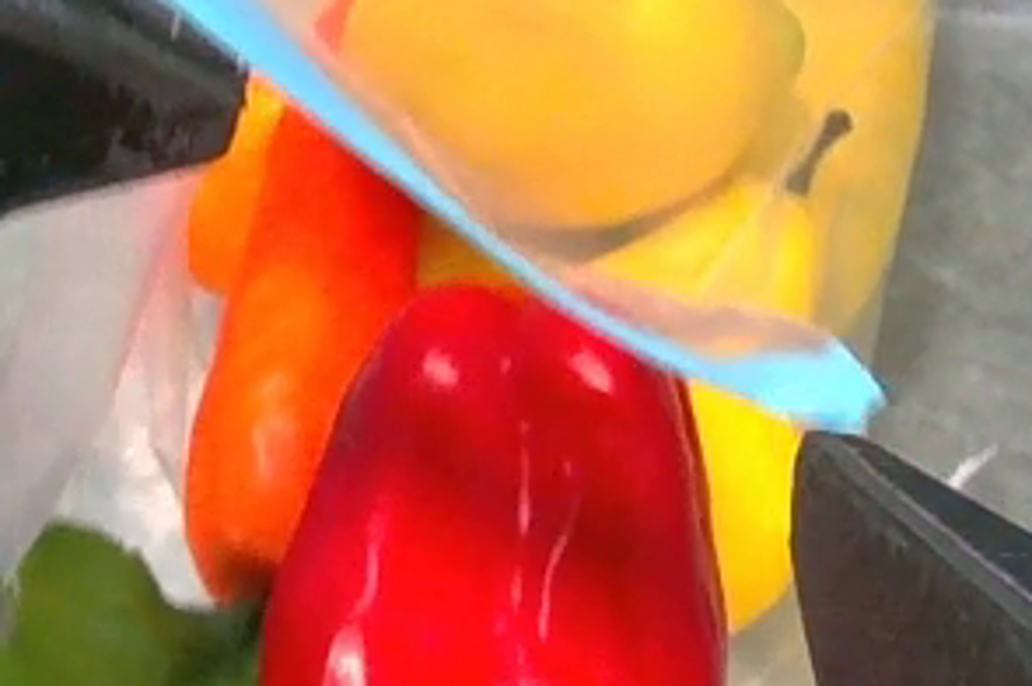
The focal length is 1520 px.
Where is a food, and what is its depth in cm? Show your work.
Position in the image: (491, 614)
Edges: (271, 595), (715, 595)
Size in pixels = 715 - 271 = 444 px
Actual size ≈ 6.5 cm
Depth = focal length × actual size / size in pixels = 1520 × 6.5 / 444 = 22.3 cm
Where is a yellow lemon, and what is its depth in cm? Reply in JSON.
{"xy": [575, 36], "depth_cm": 27.7}
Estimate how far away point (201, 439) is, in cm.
26.3
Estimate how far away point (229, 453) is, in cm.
25.8
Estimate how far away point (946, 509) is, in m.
0.117
